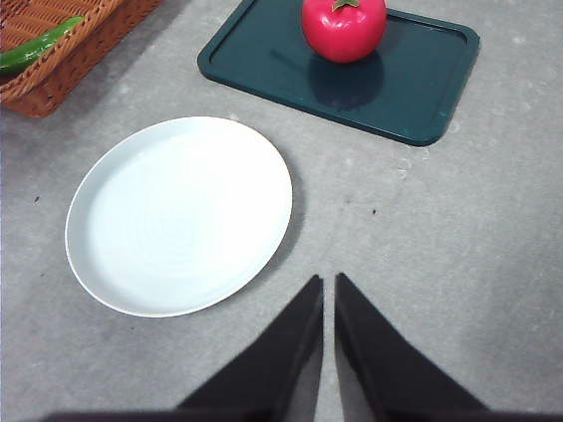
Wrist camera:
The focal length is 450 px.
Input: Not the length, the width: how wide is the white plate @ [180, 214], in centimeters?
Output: About 18.3 cm, judging by the image.
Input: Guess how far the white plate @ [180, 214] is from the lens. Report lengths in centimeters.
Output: 38.0 cm.
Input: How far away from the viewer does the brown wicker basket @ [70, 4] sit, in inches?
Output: Somewhere near 20.9 in.
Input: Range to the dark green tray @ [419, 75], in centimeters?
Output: 44.9 cm or so.
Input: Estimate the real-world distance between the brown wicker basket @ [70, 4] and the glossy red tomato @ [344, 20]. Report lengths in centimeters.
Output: Looks like 34.4 cm.
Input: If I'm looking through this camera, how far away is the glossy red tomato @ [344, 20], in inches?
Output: Roughly 16.2 in from the viewpoint.
